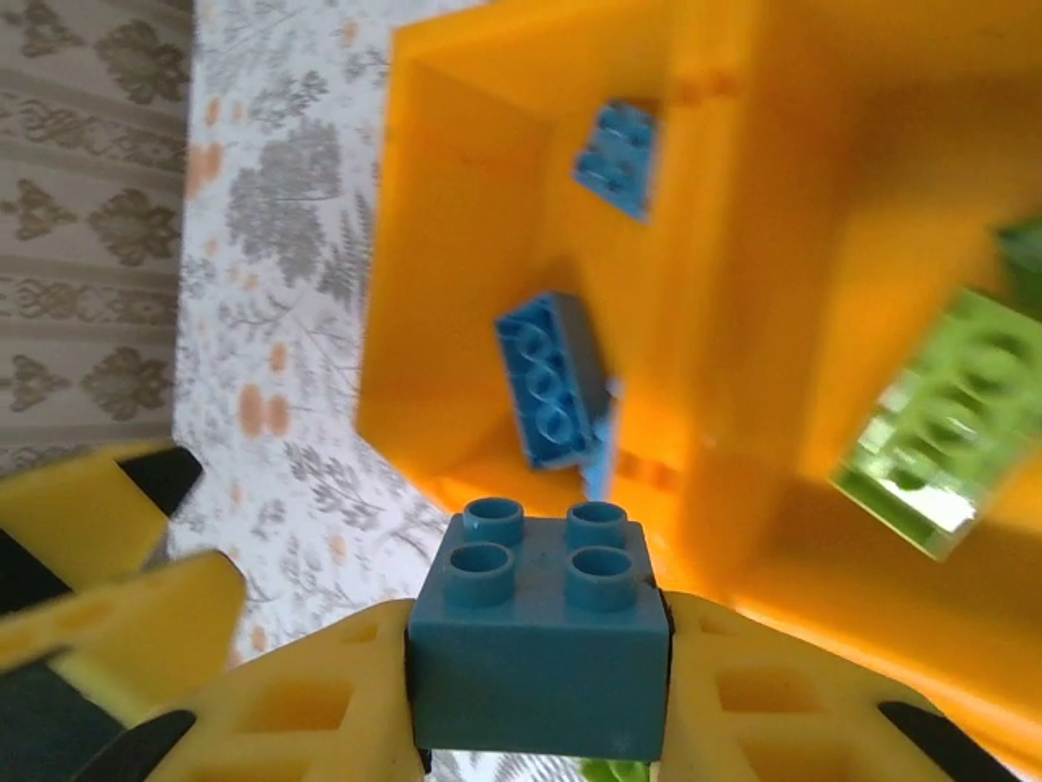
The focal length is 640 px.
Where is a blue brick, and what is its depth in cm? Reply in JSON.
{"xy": [612, 166], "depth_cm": 22.2}
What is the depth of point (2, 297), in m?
0.504
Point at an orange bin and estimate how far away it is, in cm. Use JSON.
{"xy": [849, 142], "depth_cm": 18.5}
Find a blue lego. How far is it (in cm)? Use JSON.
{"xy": [541, 628], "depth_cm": 7.8}
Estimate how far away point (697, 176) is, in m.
0.142
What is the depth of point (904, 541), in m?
0.180
